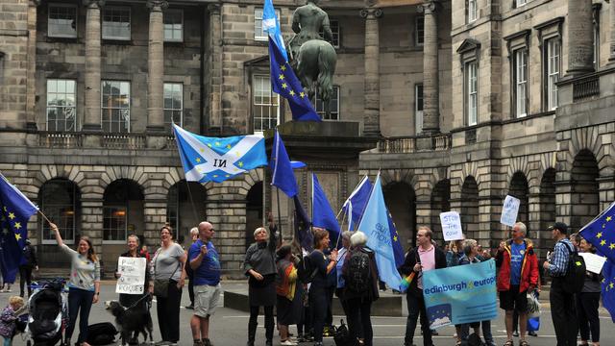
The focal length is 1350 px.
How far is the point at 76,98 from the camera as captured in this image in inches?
2485

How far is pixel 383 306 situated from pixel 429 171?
29513 mm

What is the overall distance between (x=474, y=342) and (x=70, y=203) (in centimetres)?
4416

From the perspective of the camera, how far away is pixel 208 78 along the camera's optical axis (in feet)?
210

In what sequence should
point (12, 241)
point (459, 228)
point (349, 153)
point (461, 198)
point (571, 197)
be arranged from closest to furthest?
point (12, 241), point (349, 153), point (459, 228), point (571, 197), point (461, 198)

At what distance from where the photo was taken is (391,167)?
61.0 meters

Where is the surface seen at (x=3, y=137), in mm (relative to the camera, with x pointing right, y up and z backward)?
(-13412, 1547, -59406)

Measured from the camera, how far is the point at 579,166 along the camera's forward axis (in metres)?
42.8

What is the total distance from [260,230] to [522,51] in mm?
30621

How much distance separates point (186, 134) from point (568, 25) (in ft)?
68.6

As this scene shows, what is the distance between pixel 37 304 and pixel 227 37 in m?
42.0

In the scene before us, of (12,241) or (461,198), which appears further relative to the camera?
(461,198)

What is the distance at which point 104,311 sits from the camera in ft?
108

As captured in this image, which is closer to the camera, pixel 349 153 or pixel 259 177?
pixel 349 153

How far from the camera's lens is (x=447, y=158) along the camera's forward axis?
58.7m

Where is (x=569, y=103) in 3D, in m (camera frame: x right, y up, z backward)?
(8.30, 2.21, -42.72)

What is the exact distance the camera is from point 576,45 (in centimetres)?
4325

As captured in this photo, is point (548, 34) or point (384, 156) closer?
point (548, 34)

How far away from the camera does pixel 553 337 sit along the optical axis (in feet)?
86.5

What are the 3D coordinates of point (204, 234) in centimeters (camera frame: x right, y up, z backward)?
(-170, -100, -2214)

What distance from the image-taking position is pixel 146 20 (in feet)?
211

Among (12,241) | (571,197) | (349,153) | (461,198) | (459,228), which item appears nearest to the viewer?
(12,241)

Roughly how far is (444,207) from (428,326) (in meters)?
38.9
